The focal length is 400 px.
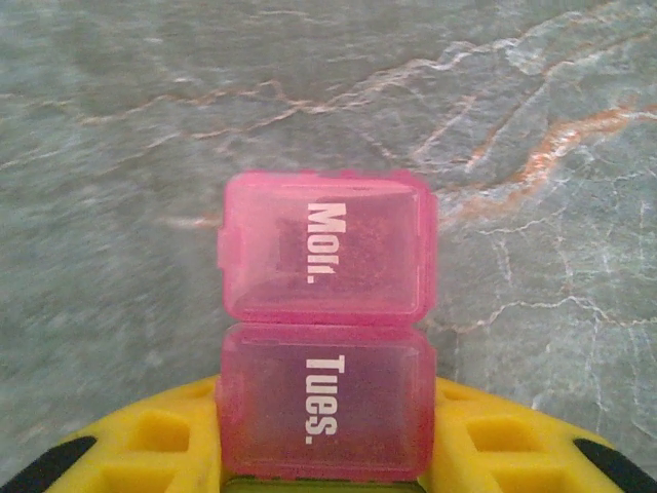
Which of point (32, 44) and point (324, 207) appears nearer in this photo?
point (324, 207)

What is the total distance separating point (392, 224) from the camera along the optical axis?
0.237 ft

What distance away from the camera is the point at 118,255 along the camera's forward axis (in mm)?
107

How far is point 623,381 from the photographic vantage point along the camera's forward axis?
10.1 cm

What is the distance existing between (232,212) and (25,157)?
76 mm

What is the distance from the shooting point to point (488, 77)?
0.342 feet

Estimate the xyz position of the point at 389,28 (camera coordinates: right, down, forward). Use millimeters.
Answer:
(15, -57, 105)

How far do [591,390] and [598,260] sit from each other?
0.033 m

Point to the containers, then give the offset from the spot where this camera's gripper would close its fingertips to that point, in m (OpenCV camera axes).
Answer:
(323, 350), offset (-0.002, -0.016, -0.021)

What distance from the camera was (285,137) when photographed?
106 mm

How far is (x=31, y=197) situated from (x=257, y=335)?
82 mm

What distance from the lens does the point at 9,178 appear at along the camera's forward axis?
0.355 ft

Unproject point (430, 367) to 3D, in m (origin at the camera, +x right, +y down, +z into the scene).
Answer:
(0.018, 0.023, 0.073)

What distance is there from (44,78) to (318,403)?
0.367 ft

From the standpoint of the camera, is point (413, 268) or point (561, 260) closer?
point (413, 268)

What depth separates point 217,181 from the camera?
0.106m

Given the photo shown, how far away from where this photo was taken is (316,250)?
7.3cm
